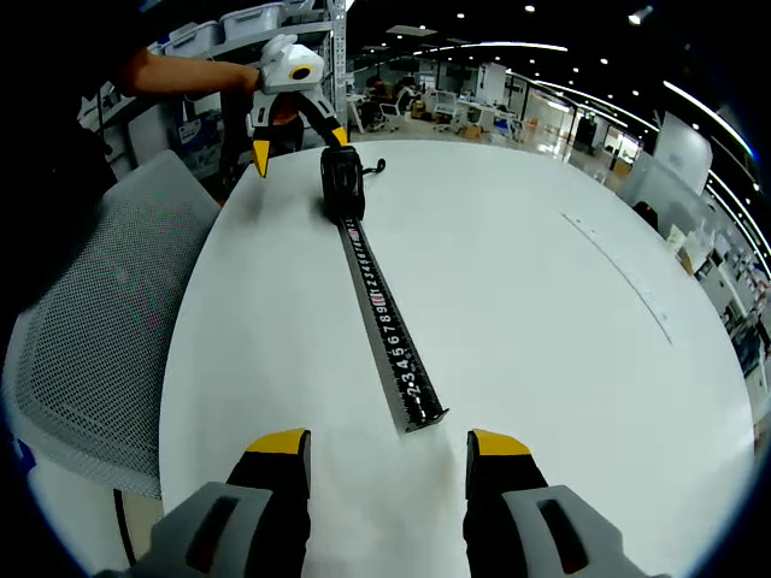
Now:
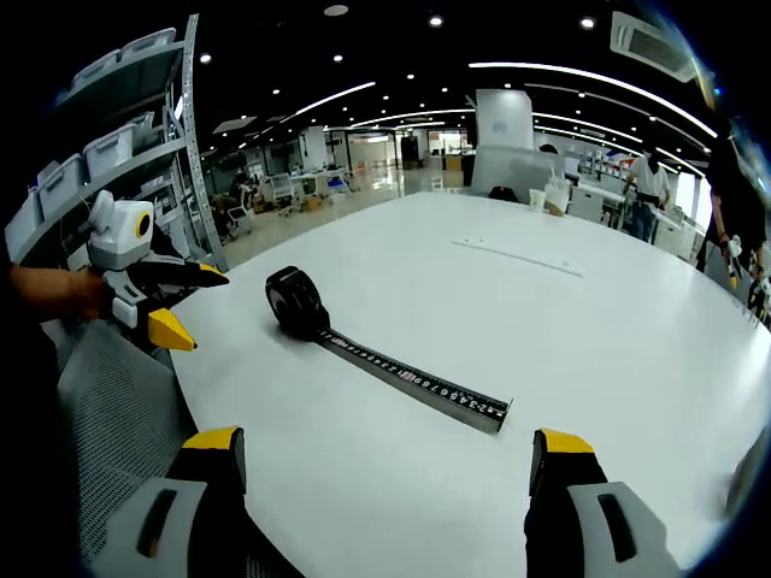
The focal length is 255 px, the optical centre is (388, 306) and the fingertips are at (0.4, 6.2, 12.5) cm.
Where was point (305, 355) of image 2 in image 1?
[319, 232]
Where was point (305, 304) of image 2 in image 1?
[340, 183]
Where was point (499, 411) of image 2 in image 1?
[425, 412]
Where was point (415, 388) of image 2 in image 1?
[371, 316]
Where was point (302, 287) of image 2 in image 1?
[346, 167]
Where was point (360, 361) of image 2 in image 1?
[352, 259]
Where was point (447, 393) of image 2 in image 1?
[395, 343]
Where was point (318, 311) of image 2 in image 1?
[354, 197]
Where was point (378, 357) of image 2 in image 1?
[372, 265]
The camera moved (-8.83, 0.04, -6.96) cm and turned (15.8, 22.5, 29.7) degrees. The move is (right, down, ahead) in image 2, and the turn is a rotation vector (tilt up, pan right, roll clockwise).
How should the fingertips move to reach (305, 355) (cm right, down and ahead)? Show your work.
In image 1: (319, 232)
Lens distortion: small
Corrected for the turn = (319, 232) rotated by (-15.8, -22.5, -29.7) degrees = (182, 376)
Parallax in x = 182 − 305 = -123 px
Pixels from centre = 182 − 388 = -206 px
Depth = (focal length × move right − pixels from centre × move ahead) / parallax = (255 × (-8.83) − (-206) × (-6.96)) / (-123) = (-2251.65 − 1433.76) / (-123) = -3685.41 / (-123) = 30.0 cm
Right of the camera ≈ -10.3 cm
Down from the camera ≈ 6.0 cm
Offset = (right, down, depth) − fingertips = (-10.3, 6.0, 30.0) − (0.4, 6.2, 12.5) = (-10.7, -0.2, 17.5) cm
Between the fingers? no
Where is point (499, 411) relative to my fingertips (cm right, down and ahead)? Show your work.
In image 1: (425, 412)
Lens distortion: too large to triangulate
Estimated depth ≈ 19.4 cm
Right of the camera ≈ 9.6 cm
Down from the camera ≈ 9.1 cm
Offset = (right, down, depth) − fingertips = (9.6, 9.1, 19.4) − (0.4, 6.2, 12.5) = (9.2, 2.9, 6.9) cm
Between the fingers? no
